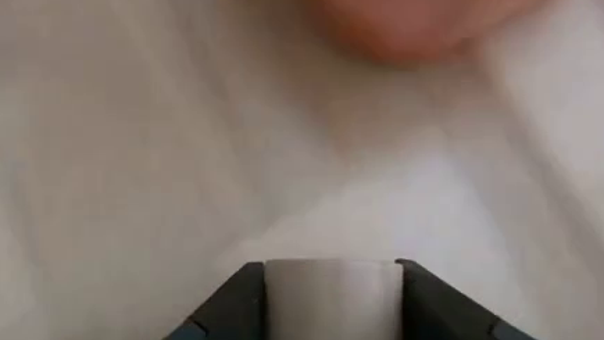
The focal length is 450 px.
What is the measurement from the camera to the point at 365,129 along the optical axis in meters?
0.123

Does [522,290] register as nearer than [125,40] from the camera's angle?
Yes

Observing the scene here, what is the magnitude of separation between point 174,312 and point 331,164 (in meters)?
0.055

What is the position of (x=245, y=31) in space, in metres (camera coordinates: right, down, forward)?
(-0.017, -0.040, 0.132)

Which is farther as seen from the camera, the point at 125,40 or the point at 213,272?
the point at 125,40

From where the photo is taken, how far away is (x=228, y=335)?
67 millimetres

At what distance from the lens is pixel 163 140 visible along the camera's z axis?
123 millimetres

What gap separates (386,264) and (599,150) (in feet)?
0.241

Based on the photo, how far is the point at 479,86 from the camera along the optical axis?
0.126 meters

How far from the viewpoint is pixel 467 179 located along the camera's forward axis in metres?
0.118

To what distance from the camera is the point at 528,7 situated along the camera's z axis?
13.2 cm

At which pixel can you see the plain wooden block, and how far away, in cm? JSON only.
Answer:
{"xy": [331, 330], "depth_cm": 8.0}

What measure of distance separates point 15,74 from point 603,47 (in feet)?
0.546

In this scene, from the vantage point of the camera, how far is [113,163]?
0.397ft

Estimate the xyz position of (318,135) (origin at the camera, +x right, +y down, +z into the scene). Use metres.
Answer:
(0.004, -0.009, 0.122)

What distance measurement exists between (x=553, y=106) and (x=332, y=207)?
6.6 centimetres

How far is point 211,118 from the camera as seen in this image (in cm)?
12.4
